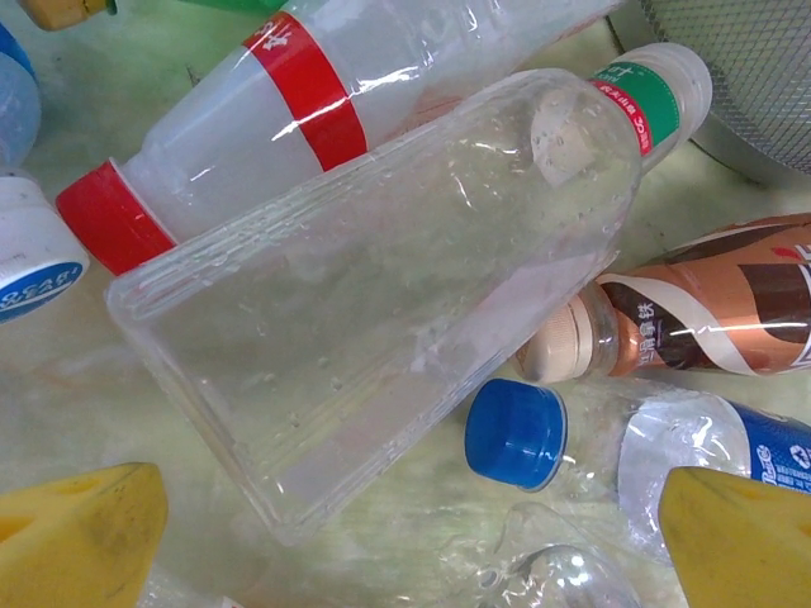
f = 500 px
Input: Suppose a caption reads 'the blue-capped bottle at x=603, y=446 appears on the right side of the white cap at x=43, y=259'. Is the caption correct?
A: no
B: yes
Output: B
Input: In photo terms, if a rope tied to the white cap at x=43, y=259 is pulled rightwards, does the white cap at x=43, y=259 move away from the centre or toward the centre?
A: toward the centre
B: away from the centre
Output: A
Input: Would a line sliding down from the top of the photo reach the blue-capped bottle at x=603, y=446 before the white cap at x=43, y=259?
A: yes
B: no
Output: B
